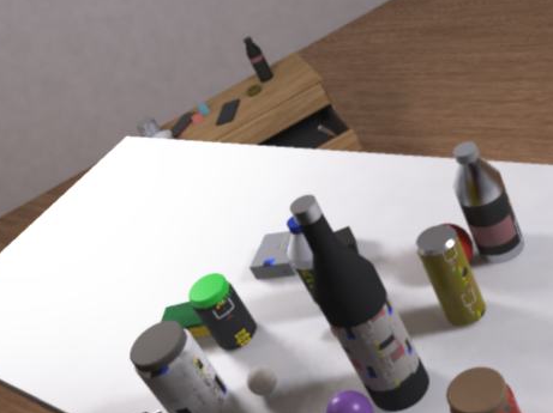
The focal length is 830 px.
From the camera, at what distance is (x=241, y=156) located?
5.482 ft

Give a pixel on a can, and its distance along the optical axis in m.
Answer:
[450, 275], 1.000 m

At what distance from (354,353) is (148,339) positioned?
0.297m

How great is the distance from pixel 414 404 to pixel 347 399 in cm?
8.6

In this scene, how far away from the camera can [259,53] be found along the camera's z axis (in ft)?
9.651

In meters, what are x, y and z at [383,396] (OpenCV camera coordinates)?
(0.127, 0.226, 0.982)

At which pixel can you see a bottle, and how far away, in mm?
(486, 206), 1060 mm

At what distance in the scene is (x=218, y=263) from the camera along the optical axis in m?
1.405

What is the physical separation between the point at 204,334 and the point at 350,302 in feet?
1.394

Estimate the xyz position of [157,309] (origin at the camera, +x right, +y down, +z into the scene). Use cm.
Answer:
(-19.7, 17.1, 137.8)

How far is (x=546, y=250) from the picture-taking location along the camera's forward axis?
1.095 m

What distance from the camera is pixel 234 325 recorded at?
3.881 ft

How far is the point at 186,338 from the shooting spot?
1.081 meters

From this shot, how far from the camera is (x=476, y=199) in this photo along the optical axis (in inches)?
41.51

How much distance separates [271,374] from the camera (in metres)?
1.097
